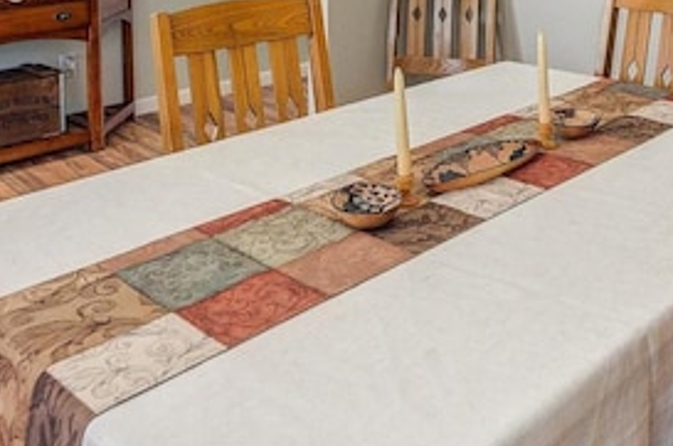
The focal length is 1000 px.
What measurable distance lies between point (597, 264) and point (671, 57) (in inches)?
49.1

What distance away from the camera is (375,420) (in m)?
1.02

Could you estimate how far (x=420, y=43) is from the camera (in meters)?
3.64

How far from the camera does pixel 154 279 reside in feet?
4.49

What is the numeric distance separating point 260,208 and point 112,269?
0.30m

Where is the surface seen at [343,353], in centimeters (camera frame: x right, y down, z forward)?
(1, 15, 115)

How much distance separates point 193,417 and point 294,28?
1.43 m

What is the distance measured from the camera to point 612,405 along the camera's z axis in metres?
1.12

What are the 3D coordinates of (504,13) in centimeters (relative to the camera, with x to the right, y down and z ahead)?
(61, -76, 357)

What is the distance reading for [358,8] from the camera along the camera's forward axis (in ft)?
11.8

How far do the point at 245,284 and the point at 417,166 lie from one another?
569 mm

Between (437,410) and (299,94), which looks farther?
(299,94)

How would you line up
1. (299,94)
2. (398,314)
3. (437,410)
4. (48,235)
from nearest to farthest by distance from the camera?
(437,410) < (398,314) < (48,235) < (299,94)

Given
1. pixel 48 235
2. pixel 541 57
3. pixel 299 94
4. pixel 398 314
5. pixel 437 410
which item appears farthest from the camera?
pixel 299 94

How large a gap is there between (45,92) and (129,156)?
17.3 inches

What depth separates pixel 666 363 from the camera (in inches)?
47.8

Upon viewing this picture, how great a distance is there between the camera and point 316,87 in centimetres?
241

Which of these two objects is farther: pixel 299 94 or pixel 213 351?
pixel 299 94

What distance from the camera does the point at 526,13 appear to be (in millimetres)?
3508

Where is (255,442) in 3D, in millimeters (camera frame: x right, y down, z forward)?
(-78, 216, 997)

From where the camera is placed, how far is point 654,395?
1.20m

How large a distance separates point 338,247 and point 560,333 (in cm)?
40

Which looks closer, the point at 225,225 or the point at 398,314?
the point at 398,314
